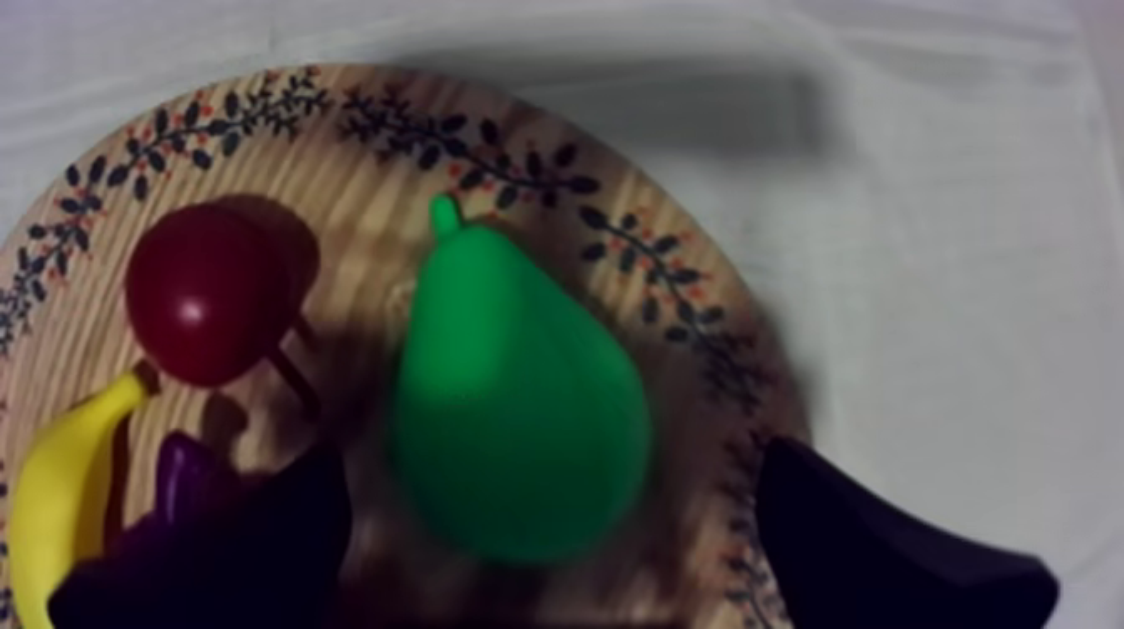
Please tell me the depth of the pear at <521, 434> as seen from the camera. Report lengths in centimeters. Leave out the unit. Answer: 12.9
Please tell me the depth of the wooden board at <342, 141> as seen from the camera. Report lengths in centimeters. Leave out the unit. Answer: 16.8
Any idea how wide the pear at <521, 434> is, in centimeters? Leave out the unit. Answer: 5.6
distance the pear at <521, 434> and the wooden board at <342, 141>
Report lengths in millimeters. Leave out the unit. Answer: 98
